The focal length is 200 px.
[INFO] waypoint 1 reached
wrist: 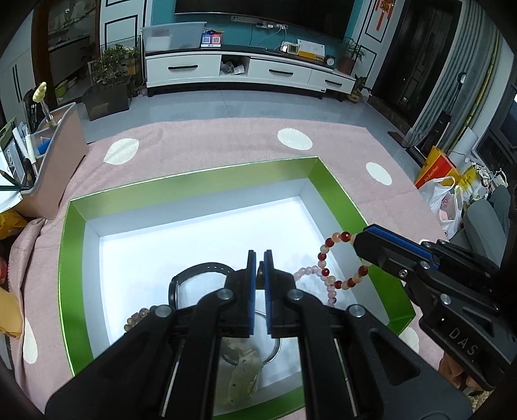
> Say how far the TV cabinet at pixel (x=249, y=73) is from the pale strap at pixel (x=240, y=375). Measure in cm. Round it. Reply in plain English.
Estimated: 179 cm.
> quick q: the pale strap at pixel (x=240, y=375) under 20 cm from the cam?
yep
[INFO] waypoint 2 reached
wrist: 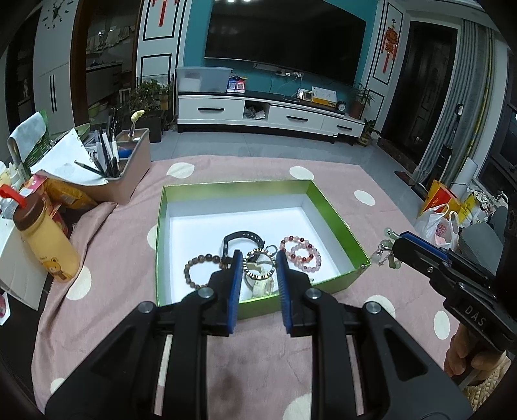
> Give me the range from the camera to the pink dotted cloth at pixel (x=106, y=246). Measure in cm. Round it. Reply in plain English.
About 26 cm.
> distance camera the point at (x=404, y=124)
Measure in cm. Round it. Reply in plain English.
About 221 cm from the camera.
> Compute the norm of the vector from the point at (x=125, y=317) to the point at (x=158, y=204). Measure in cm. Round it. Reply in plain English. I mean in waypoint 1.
Close to 12 cm.
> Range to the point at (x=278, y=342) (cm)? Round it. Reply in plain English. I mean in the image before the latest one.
Roughly 16 cm from the viewpoint.
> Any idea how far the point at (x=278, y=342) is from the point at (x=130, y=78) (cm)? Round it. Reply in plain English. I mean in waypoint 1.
About 174 cm.
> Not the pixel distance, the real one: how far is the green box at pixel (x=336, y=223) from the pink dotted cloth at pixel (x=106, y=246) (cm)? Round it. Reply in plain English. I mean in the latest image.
Estimated: 40 cm.
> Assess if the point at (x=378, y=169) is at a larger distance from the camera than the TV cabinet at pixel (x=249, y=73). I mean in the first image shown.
nope
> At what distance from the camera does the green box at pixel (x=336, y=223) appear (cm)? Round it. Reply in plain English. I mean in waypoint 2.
It's roughly 32 cm from the lens.
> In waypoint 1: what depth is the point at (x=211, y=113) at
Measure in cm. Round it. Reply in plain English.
It's 124 cm away.
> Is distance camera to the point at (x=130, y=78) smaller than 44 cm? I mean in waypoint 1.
nope
